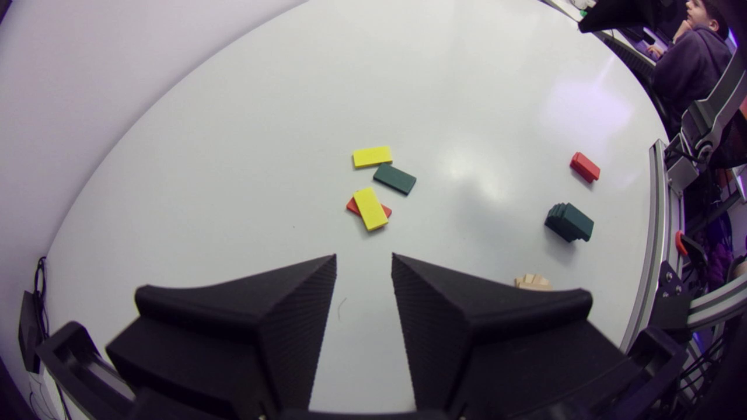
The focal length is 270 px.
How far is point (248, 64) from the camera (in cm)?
42.6
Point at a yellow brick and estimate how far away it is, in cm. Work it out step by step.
Location: (369, 206)
Opposite edges: (360, 190), (379, 227)
Span in pixels = √((379 − 360)² + (227 − 190)²) = 42 px
Real span ≈ 4.2 cm
Distance from the camera = focal length × real span ÷ span in pixels = 270 × 4.2 ÷ 42 = 27.0 cm
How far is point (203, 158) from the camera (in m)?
0.322
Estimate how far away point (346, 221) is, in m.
0.263
